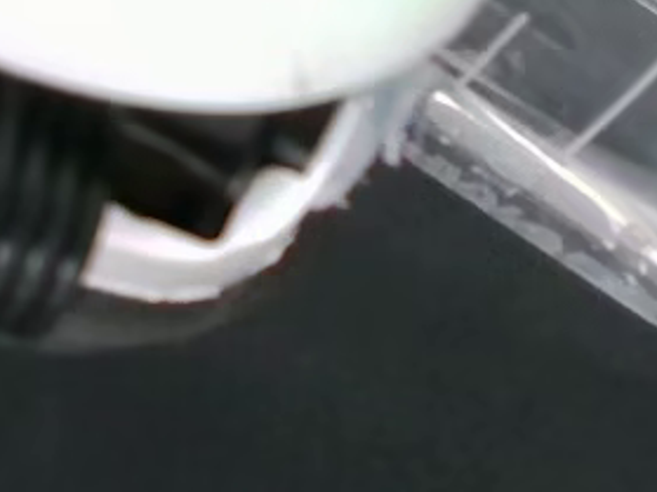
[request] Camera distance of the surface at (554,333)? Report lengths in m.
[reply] ~0.259 meters
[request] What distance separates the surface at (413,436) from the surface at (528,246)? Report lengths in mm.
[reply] ~41 millimeters
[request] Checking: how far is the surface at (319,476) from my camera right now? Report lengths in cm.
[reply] ~24.5 centimeters
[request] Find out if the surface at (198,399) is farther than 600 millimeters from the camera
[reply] no
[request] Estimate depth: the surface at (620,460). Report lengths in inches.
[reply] ~10.1 inches
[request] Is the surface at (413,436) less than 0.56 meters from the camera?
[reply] yes
